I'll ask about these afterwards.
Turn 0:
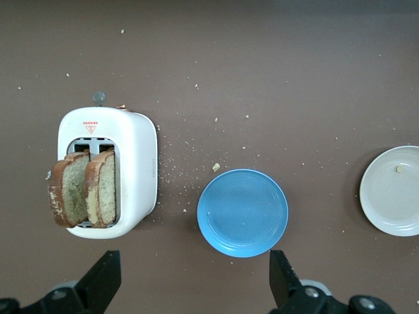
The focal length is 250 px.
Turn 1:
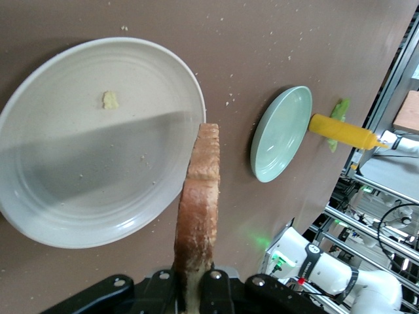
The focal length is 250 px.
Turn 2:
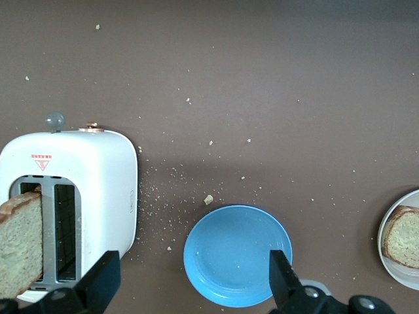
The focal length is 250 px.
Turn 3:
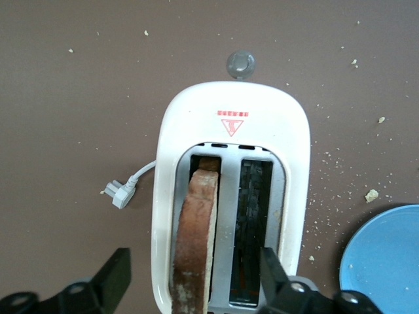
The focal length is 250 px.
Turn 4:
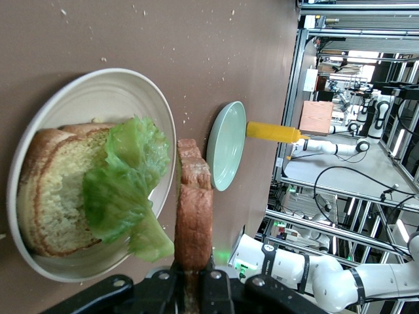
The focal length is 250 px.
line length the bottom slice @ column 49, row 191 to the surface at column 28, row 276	8.7 cm.
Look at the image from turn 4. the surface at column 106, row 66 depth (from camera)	23.2 cm.
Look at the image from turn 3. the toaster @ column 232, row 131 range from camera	19.8 cm.
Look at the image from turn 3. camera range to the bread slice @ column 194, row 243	13.7 cm.
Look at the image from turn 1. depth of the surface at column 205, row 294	9.7 cm.
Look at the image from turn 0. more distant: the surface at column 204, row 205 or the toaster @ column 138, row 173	The surface at column 204, row 205.
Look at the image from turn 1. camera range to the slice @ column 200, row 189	11.7 cm.
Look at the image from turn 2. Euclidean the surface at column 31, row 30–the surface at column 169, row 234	43.3 cm.
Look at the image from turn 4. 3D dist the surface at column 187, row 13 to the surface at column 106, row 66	16.3 cm.
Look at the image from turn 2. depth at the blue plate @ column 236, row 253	47.7 cm.
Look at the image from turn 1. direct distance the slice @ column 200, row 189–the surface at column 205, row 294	4.3 cm.
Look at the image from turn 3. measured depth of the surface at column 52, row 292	40.7 cm.
